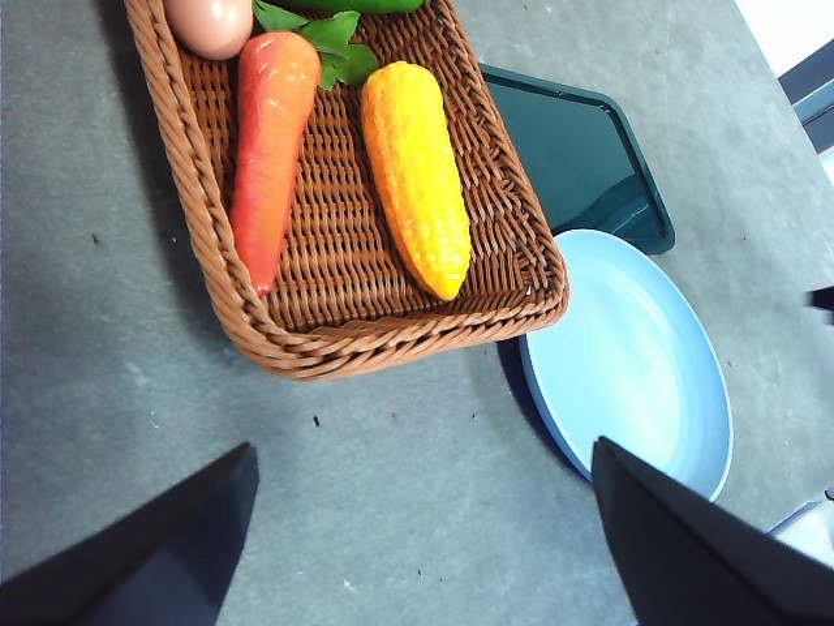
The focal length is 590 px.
1. how much the gripper must go left-right, up-down and front-back for touching the corn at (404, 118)? Measure in centimeters. Count left and up and forward as positive.
[1.3, 5.8, 23.2]
2. how much the gripper must go left-right, up-down and front-back for touching the carrot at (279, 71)? Measure in centimeters. Positive means left and up and forward.
[7.3, 8.0, 20.8]
3. need to line the fingers up with the light-blue plate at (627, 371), which way, left or right?
right
4. How much more forward travel do the fingers need to be level with the light-blue plate? Measure in centimeters.
28.6
